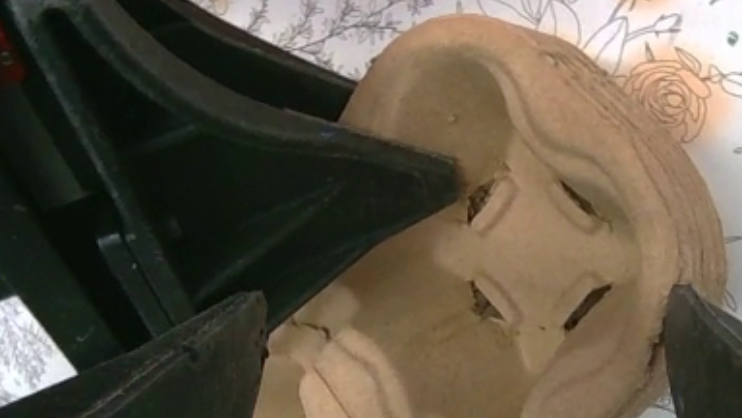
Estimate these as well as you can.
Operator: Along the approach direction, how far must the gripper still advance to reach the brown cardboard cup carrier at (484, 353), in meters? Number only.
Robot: 0.030
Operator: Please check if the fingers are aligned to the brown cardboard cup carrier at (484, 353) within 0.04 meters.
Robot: No.
